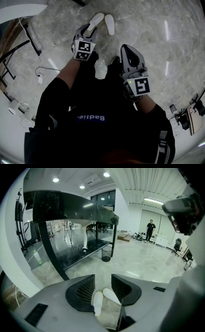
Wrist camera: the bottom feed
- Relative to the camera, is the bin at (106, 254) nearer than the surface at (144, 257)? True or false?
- true
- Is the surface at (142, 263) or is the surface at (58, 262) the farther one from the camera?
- It would be the surface at (142, 263).
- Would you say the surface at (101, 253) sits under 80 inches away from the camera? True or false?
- true
